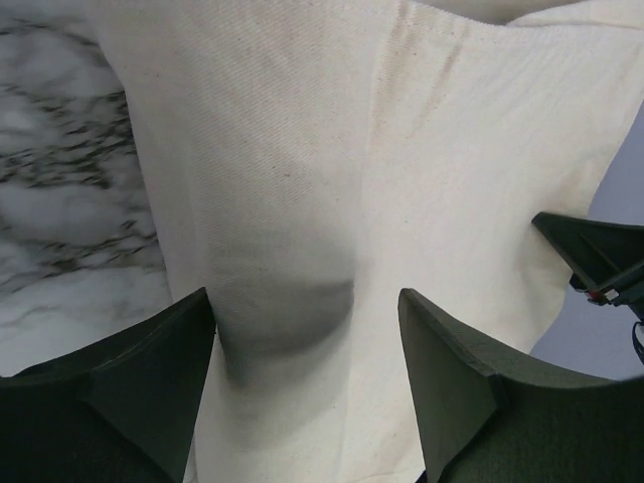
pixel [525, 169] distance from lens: 12 in.
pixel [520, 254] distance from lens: 15 in.
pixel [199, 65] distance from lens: 4 in.
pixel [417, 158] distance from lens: 9 in.
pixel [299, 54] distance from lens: 4 in.
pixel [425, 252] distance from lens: 10 in.
